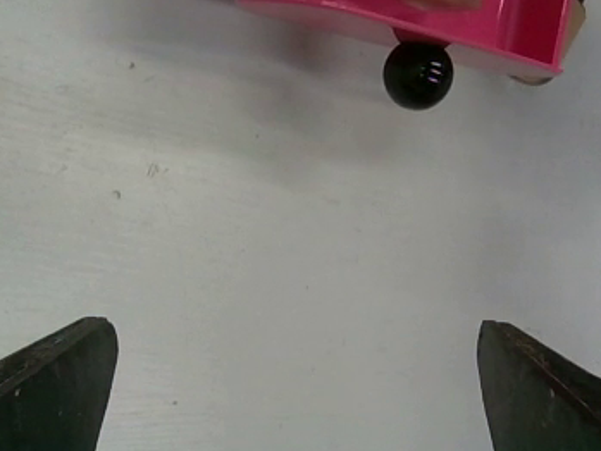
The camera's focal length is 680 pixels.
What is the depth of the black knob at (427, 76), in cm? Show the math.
Physical size ≈ 2.9 cm
Edge pixels: (383, 76), (452, 76)
Size in the image = 452 − 383 = 69 px
Depth = focal length × physical size / size in the image = 680 × 2.9 / 69 = 28.6 cm
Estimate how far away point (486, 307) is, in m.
0.449
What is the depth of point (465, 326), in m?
0.438
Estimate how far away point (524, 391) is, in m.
0.118
